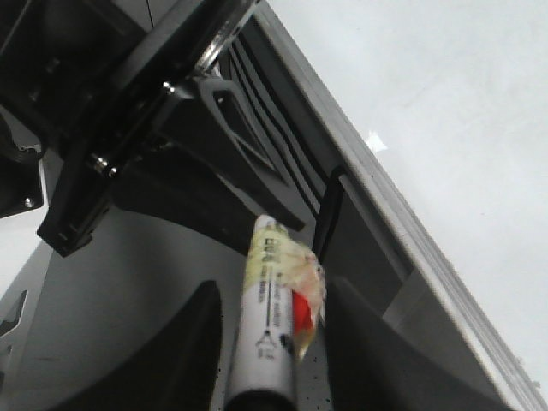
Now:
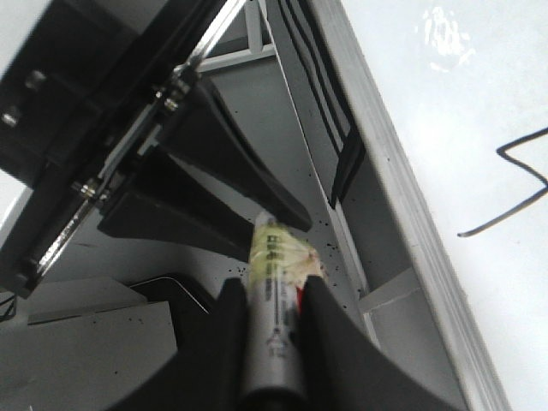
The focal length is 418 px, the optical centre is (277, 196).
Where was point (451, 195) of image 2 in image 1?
[426, 192]
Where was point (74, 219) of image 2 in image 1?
moved
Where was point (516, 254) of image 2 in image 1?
[484, 224]
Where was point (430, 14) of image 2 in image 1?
[387, 73]
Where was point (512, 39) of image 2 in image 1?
[448, 79]
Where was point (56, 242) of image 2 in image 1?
moved
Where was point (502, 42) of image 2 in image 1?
[442, 82]
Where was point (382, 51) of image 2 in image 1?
[354, 102]
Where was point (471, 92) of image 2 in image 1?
[426, 118]
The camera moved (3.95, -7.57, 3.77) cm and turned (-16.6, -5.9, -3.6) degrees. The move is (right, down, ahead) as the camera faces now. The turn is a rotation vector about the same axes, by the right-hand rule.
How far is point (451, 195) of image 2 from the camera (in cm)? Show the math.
Same point in image 1: (426, 192)
Lens distortion: small
With the camera's turn undone = (426, 192) rotated by (16.6, 5.9, 3.6) degrees = (489, 76)
Parallax in y = 76 - 195 = -119 px
Pixels from centre = 76 - 196 = -120 px
Depth = (focal length × move down - pixels from centre × move ahead) / parallax = (418 × (-7.57) - (-120) × 3.77) / (-119) = (-3164.26 - (-452.4)) / (-119) = -2711.86 / (-119) = 22.8 cm
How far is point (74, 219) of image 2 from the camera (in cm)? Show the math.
Same point in image 1: it moved, so can't triangulate
Estimated depth ≈ 16.2 cm
